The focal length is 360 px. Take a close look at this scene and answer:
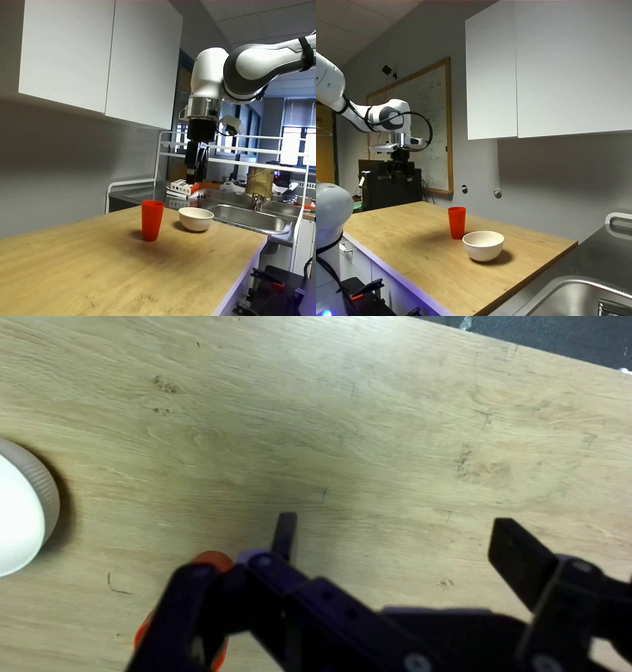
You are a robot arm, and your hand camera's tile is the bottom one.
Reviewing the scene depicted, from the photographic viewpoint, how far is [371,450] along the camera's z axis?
0.407 m

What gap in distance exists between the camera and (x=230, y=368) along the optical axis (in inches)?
14.61

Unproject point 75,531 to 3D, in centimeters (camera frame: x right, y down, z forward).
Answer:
(-28.8, 4.3, 43.0)

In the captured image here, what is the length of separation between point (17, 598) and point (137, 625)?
0.150m

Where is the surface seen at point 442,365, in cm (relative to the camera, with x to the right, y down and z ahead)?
(12.9, -13.5, 37.7)

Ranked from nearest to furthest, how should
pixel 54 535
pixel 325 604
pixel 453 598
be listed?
pixel 325 604, pixel 54 535, pixel 453 598

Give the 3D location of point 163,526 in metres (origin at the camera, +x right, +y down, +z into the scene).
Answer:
(-0.184, 0.036, 0.430)

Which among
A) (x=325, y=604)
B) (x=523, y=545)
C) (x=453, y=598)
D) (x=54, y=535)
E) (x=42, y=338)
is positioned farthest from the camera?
(x=453, y=598)

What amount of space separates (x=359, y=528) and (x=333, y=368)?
0.616ft

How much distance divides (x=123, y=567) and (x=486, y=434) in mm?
459

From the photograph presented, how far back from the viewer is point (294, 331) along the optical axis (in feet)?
1.184

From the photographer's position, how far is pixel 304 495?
0.424 metres

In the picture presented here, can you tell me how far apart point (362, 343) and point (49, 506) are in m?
0.357

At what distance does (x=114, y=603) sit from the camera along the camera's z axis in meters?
0.468

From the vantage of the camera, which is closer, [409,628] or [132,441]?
[409,628]

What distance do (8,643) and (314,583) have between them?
59.7 cm

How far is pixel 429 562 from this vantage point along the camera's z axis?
0.463 meters

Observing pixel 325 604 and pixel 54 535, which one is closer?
pixel 325 604

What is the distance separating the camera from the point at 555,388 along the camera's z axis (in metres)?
0.389

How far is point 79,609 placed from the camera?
470 millimetres

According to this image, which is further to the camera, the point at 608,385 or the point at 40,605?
the point at 40,605

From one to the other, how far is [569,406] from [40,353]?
55.3 centimetres

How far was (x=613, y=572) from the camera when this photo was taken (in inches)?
18.87
